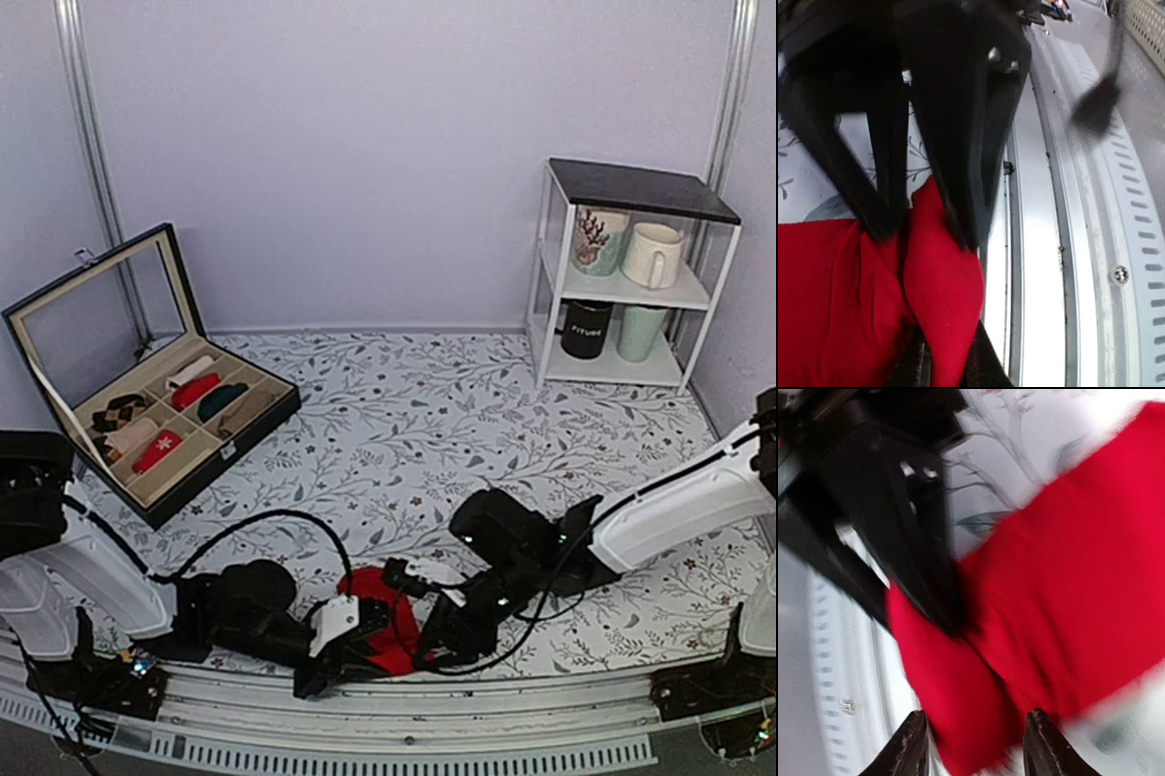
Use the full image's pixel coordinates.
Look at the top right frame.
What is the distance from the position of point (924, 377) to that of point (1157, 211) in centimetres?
18.4

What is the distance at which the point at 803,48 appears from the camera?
6.5 cm

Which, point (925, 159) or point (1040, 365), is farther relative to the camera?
point (925, 159)

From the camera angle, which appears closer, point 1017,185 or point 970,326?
point 970,326

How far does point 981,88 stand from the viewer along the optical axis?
2.54 inches

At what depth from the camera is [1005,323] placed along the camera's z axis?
112 mm

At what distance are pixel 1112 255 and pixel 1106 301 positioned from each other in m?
0.028

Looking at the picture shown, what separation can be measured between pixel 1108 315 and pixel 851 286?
123 millimetres

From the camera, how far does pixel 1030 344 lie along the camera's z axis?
4.25 inches

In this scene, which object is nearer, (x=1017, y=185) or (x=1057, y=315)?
(x=1057, y=315)

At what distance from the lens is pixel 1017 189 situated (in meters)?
0.152

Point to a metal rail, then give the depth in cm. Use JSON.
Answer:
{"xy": [1047, 242], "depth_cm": 13.8}

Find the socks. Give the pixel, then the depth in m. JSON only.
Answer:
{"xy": [942, 282], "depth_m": 0.084}

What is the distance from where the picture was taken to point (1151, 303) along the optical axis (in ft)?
0.421

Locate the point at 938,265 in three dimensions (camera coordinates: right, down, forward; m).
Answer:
(-0.010, 0.024, 0.087)

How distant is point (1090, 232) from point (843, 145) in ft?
0.434

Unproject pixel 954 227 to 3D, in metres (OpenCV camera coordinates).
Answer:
(-0.005, 0.011, 0.089)

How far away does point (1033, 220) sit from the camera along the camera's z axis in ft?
0.468

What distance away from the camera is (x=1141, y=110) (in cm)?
24.2
